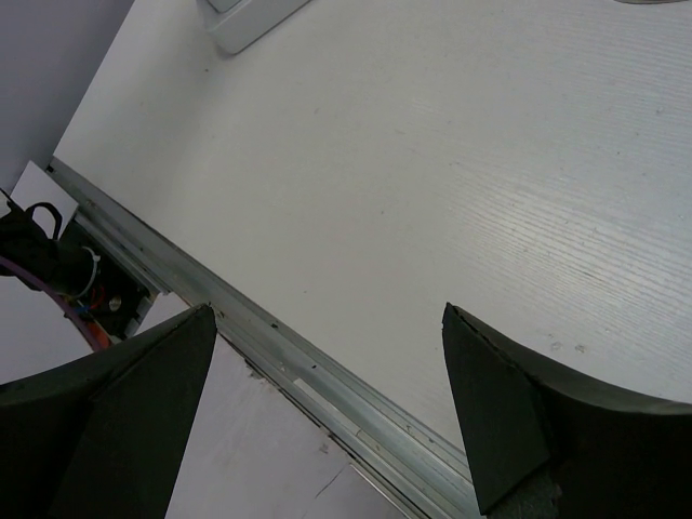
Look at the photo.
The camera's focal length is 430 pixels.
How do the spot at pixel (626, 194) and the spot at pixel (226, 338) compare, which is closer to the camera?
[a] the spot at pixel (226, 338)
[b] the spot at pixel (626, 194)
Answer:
b
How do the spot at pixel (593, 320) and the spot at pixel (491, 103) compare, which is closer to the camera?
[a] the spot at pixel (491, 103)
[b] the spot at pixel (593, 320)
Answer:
b
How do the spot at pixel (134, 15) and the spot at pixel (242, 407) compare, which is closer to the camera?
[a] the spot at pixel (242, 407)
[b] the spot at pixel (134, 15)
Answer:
a
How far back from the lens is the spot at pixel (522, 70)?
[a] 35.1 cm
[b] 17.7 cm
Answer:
a
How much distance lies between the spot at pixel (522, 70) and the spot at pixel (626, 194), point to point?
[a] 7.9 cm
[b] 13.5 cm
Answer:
b
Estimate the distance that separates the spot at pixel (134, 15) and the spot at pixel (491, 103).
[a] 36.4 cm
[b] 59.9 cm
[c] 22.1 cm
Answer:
b
